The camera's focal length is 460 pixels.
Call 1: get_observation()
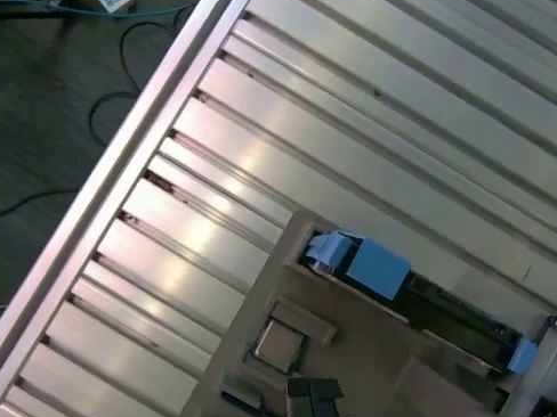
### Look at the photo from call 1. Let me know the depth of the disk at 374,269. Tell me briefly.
Depth: 0.218 m.

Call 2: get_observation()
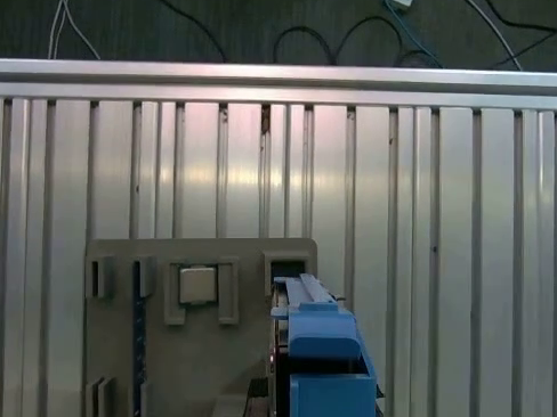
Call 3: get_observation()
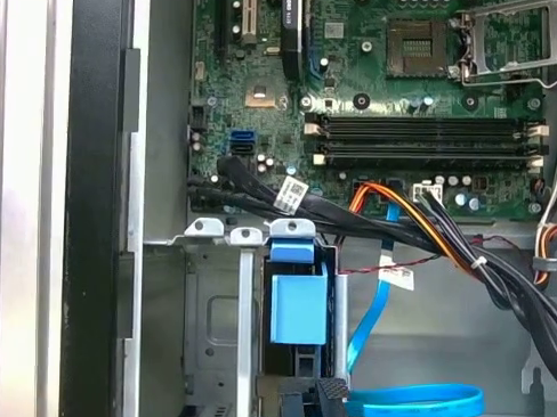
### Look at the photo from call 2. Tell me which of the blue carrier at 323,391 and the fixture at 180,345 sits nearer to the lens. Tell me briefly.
Should be the blue carrier.

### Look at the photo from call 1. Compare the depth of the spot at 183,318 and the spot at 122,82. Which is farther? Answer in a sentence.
The spot at 122,82 is further.

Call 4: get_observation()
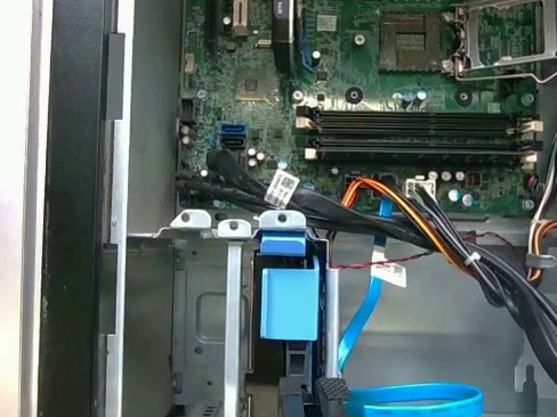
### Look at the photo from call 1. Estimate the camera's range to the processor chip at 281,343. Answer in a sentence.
Its depth is about 0.355 m.

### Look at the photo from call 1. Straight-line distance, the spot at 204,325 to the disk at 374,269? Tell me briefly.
Somewhere around 0.200 m.

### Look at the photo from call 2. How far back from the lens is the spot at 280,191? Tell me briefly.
Roughly 0.423 m.

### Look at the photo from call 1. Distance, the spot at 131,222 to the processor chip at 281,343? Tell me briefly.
Roughly 0.160 m.

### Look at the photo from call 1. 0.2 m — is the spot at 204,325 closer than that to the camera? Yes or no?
No

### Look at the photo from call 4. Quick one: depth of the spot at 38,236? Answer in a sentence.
Its depth is about 0.335 m.

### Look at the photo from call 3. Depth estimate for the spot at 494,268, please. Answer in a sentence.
I'd say 0.253 m.

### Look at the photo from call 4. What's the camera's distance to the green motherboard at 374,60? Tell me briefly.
Maybe 0.315 m.

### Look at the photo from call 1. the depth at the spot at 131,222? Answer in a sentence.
The depth is 0.383 m.

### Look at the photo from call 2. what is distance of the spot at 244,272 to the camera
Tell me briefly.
Maybe 0.408 m.

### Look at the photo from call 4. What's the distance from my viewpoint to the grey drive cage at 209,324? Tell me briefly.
Maybe 0.320 m.

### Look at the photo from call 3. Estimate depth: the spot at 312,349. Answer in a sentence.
I'd estimate 0.175 m.

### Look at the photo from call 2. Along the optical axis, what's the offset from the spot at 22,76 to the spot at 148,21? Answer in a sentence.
The spot at 148,21 is 0.863 m farther back.

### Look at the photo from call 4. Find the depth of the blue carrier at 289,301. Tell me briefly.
0.166 m, roughly.

